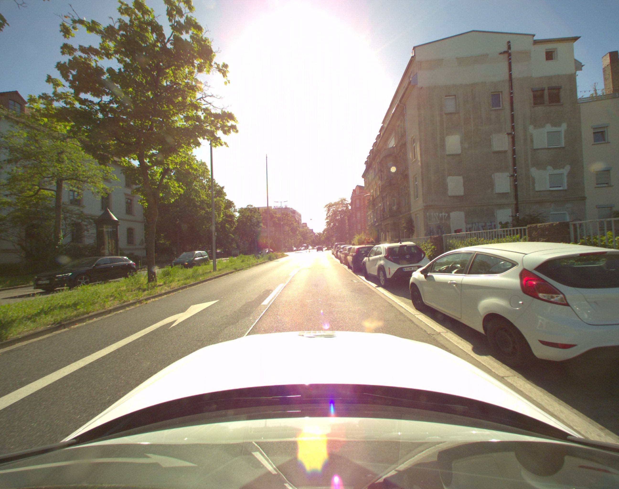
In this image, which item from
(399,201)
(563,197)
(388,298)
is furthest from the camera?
(399,201)

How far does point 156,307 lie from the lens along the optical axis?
6.01 meters

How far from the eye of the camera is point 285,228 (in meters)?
77.5

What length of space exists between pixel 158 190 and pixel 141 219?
3272cm

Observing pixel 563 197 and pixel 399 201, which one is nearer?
pixel 563 197

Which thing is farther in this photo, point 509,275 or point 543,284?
point 509,275

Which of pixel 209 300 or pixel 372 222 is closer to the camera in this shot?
pixel 209 300

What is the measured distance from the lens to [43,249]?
1853 cm

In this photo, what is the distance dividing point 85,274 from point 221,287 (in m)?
7.16

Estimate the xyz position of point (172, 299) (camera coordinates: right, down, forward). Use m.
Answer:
(-4.21, 1.66, 6.88)

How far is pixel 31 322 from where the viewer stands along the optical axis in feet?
14.2

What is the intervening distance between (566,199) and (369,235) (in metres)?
28.7

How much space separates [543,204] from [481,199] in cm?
513

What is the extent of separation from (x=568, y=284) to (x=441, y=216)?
20113 millimetres

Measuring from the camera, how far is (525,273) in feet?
9.13

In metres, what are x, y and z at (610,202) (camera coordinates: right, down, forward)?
(24.81, -3.36, 19.39)

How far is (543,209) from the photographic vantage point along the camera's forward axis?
786 inches

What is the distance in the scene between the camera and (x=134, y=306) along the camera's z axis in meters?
6.20

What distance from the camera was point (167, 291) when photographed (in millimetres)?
7745

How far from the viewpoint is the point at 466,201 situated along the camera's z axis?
20.4 metres

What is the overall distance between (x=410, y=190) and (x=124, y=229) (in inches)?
1447

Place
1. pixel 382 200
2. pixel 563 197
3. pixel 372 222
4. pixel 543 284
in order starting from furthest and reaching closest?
pixel 372 222 → pixel 382 200 → pixel 563 197 → pixel 543 284

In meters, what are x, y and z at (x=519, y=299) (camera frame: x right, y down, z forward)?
(2.39, 0.64, 2.70)
